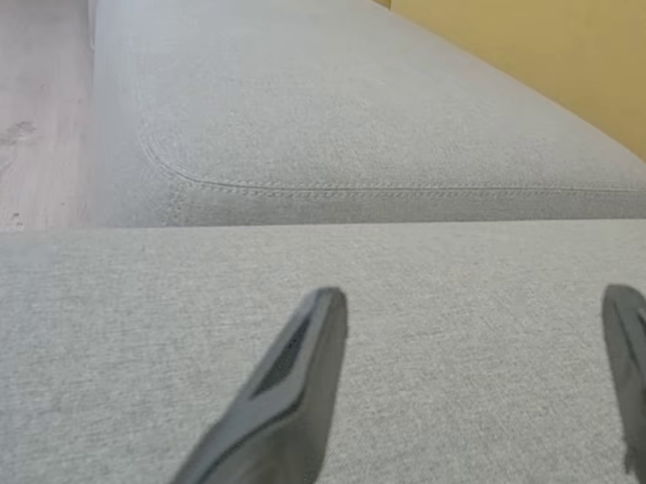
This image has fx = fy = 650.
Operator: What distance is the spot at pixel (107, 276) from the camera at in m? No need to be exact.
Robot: 0.29 m
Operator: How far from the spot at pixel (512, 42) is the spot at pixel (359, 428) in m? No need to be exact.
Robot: 0.96 m
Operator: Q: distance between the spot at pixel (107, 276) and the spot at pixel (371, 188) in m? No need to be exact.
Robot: 0.27 m
